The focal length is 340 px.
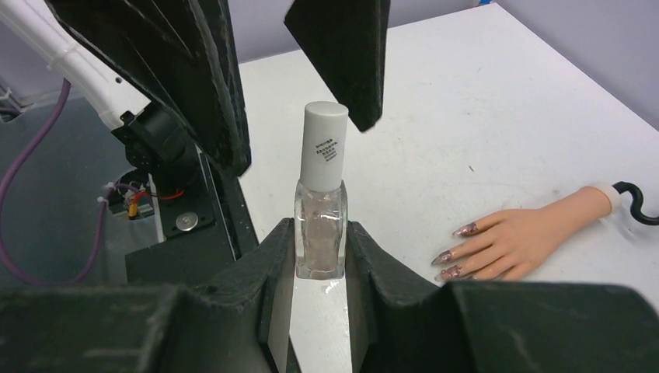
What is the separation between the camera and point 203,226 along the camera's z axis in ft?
1.520

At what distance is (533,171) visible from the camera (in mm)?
531

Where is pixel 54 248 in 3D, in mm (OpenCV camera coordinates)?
(-370, 85, 452)

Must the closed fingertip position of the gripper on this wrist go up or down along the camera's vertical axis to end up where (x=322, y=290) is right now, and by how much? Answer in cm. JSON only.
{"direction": "down", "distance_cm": 11.3}

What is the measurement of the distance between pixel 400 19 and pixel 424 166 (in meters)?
0.440

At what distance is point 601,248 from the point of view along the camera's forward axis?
1.505 ft

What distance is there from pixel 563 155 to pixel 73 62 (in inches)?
26.95

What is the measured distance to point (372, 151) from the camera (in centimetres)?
55.0

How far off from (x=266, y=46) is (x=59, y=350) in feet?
2.499

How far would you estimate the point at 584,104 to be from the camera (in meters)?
0.617

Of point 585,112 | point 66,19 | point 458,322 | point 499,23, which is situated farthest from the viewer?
point 499,23

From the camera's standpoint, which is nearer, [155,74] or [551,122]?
[155,74]

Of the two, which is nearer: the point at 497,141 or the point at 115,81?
the point at 115,81

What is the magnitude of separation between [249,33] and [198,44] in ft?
2.170

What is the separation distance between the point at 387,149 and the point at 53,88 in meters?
0.610

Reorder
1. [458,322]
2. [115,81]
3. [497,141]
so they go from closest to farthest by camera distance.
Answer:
[458,322] → [115,81] → [497,141]

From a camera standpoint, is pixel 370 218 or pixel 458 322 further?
pixel 370 218

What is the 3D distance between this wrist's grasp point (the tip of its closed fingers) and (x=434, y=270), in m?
0.336

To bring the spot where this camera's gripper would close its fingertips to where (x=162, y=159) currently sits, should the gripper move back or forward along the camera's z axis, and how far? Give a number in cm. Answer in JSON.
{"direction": "forward", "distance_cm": 26.0}

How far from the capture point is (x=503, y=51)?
0.704 m

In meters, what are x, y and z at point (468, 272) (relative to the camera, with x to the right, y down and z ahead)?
(0.177, 0.109, 0.422)

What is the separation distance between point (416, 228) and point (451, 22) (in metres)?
0.543

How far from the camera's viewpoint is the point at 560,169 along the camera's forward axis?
1.748ft

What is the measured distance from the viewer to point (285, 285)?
10.5 cm

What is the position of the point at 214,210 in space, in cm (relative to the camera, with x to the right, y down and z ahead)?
(-16.0, 3.6, 48.2)

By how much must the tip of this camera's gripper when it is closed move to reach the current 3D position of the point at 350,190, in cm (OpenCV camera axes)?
(3.7, -1.1, 35.9)

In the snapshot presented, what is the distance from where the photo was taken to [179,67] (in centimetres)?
9.8
